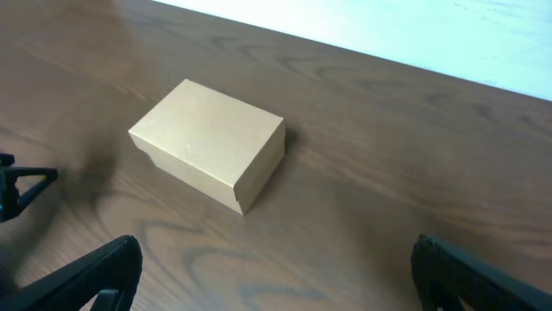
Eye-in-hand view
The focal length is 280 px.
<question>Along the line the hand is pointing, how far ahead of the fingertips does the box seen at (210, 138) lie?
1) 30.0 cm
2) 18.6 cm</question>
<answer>1</answer>
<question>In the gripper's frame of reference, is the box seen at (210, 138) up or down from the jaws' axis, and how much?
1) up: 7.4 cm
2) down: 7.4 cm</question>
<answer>2</answer>
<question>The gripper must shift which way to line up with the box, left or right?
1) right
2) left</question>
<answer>2</answer>
